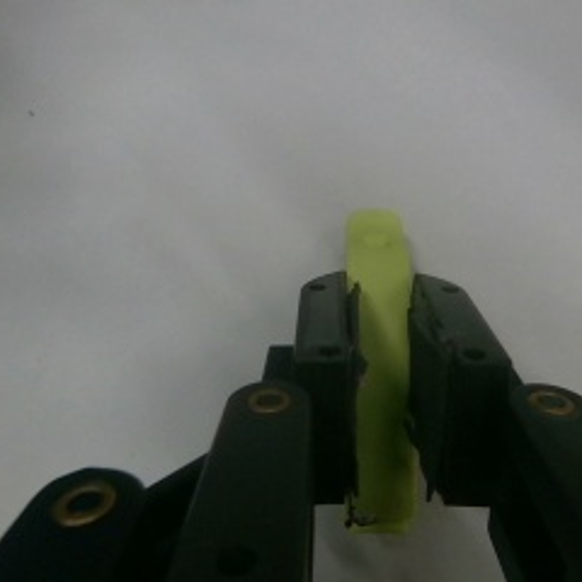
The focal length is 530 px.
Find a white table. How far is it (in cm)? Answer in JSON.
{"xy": [56, 183], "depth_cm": 13.6}
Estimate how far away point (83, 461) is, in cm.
10.9
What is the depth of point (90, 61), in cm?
15.3
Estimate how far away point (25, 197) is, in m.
0.134
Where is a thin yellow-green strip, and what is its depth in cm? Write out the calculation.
Position in the image: (379, 260)
Edges: (383, 209), (383, 532)
Size in the image = 532 - 209 = 323 px
Real size ≈ 5.9 cm
Depth = focal length × real size / size in the image = 530 × 5.9 / 323 = 9.7 cm
